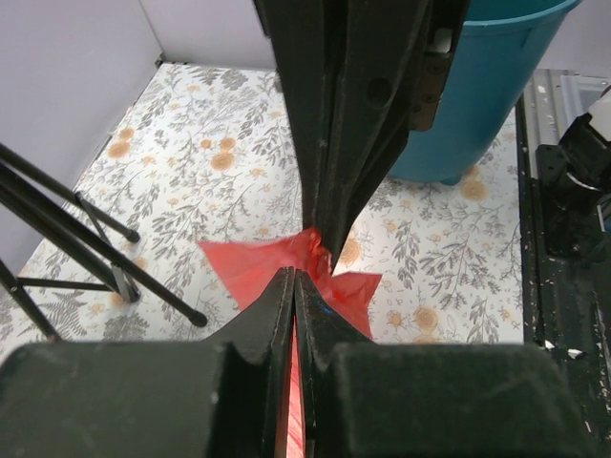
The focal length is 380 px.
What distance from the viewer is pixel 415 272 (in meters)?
0.501

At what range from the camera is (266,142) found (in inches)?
25.65

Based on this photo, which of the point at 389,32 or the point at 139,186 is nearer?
the point at 389,32

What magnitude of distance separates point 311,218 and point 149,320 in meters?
0.423

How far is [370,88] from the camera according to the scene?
0.117 metres

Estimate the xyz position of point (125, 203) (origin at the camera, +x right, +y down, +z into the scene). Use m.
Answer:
(-0.282, -0.047, 0.609)

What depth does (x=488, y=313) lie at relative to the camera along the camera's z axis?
464mm

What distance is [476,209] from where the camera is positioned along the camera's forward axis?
0.544 metres

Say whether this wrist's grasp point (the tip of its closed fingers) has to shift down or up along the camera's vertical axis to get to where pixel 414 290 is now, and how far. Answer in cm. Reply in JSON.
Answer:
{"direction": "down", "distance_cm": 5.8}

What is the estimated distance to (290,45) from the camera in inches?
4.54

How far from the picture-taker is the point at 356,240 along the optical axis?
0.535 meters

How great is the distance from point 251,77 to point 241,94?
54 mm

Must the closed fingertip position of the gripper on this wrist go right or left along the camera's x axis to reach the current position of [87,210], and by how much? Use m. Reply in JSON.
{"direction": "left", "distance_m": 0.240}

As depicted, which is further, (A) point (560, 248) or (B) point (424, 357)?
(A) point (560, 248)

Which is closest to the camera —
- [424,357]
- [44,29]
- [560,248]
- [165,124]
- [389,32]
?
[424,357]

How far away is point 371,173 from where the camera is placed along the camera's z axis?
0.171m

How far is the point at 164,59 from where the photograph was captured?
33.03 inches

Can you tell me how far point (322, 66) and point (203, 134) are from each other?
0.602m

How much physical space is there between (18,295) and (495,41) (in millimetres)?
525

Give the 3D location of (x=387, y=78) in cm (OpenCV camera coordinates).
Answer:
(2.7, -4.7, 11.3)

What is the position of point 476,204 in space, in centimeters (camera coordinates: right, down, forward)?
(26.3, -4.1, 54.8)

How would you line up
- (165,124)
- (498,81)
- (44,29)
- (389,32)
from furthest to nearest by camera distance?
(165,124), (44,29), (498,81), (389,32)

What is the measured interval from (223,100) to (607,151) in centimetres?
60.0

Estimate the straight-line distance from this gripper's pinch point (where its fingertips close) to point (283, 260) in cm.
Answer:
0.9

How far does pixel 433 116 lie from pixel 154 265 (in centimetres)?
47.4

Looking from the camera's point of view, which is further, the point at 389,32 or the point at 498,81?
the point at 498,81

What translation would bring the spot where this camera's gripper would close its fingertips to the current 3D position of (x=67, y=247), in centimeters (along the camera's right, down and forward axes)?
(-23.5, -0.2, 23.1)
